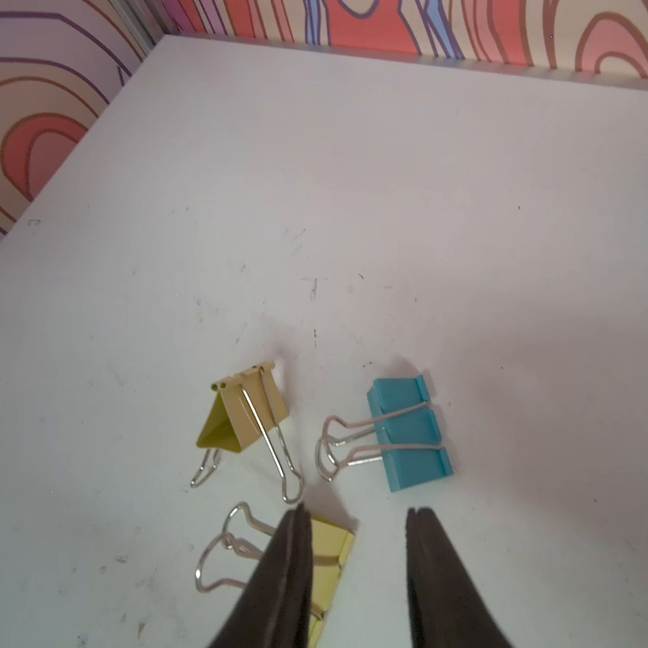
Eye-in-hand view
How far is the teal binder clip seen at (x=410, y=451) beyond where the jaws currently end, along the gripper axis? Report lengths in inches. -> approximately 3.0 inches
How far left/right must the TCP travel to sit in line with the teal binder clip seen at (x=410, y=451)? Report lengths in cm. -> 2.0 centimeters to the right
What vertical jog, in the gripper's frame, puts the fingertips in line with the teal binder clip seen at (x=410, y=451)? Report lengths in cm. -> 5.0 centimeters down
